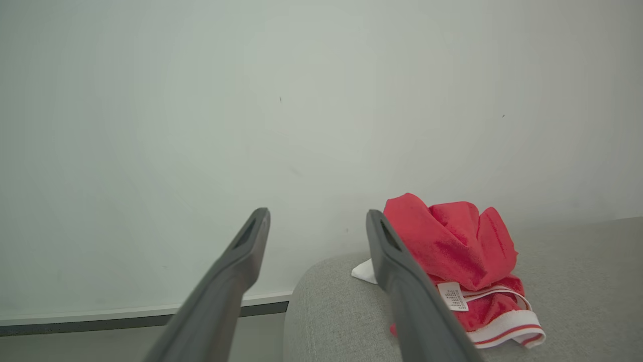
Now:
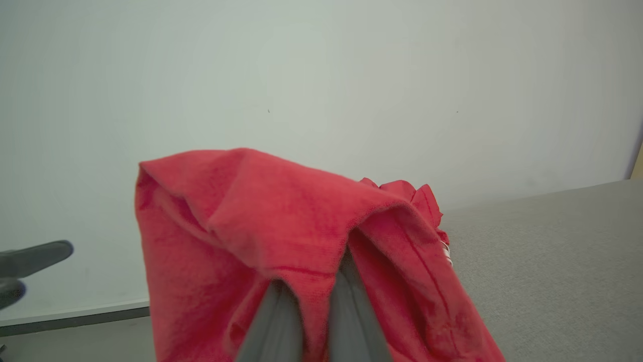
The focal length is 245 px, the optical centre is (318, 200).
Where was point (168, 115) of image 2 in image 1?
[148, 87]
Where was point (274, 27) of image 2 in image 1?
out of view
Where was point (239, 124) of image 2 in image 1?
[236, 106]
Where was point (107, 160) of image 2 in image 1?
[70, 137]
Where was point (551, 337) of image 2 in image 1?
out of view
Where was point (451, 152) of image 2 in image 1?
[482, 161]
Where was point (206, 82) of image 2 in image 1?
[199, 49]
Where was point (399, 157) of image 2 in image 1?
[422, 162]
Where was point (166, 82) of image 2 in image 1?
[149, 46]
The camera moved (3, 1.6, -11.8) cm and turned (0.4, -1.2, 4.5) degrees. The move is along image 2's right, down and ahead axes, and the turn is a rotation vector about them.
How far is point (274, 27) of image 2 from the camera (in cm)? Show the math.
Match in image 1: out of view, so can't triangulate
Depth ≈ 59.0 cm
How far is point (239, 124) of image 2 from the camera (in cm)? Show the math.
Match in image 1: (236, 106)
Lens distortion: small
Without the rotation = (236, 106) rotated by (-0.4, 1.2, -4.5) degrees = (235, 115)
Disparity in y = 115 - 124 = -9 px, too small to triangulate
Depth ≈ 65.6 cm
